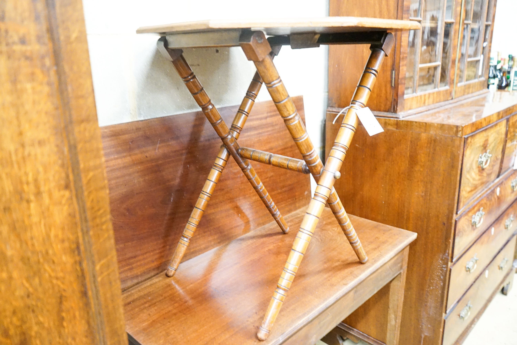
1. How far from the wooden foot at [308, 151] is the wooden table top at [285, 25]?
Roughly 310 millimetres.
2. The wooden foot at [308, 151] — real length?
Roughly 733 millimetres.
3. The length of the wooden table top at [285, 25] is what?
Roughly 568 millimetres.
